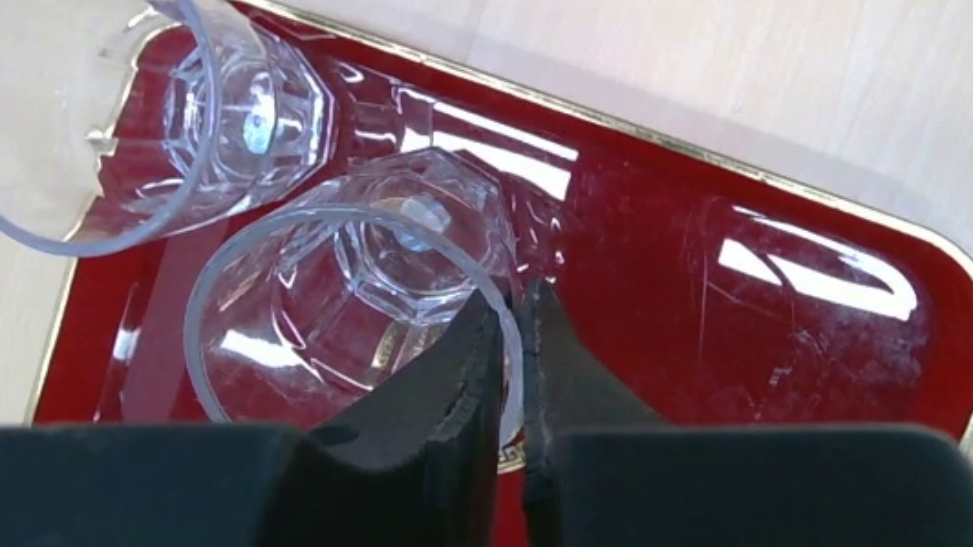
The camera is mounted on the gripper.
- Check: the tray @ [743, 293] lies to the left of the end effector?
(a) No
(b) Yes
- a
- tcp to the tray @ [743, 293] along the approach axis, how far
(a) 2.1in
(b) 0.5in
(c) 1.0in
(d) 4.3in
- c
